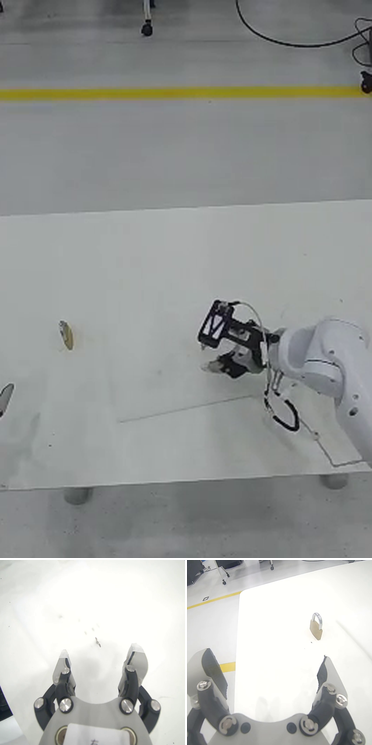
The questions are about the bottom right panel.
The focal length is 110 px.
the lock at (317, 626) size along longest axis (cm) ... 6.4
